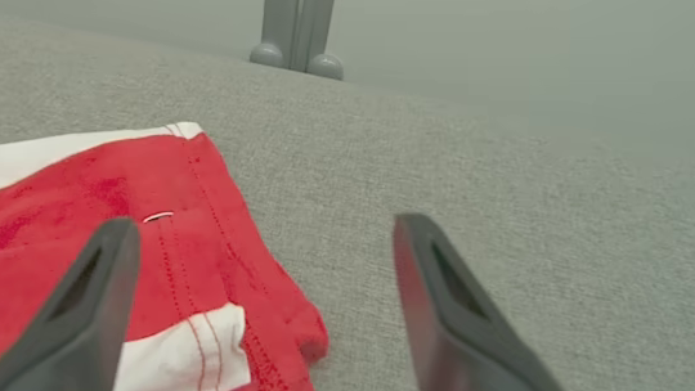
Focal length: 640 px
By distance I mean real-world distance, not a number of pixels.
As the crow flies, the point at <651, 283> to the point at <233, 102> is 9 inches.
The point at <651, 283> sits 12 inches from the camera.
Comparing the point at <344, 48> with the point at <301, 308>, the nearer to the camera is the point at <301, 308>.
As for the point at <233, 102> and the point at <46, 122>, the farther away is the point at <233, 102>.
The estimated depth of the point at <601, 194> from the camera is 14 inches.
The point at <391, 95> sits 17 inches from the camera.
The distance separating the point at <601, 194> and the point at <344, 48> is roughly 16 inches.
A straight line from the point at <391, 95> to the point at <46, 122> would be 9 inches long.
